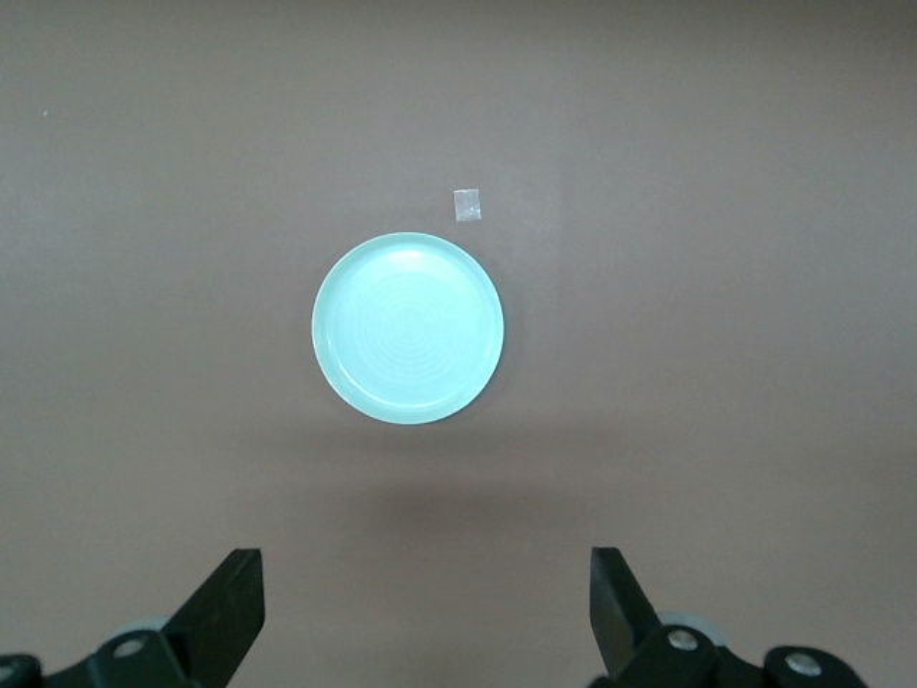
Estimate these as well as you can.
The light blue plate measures 7.2 in across.
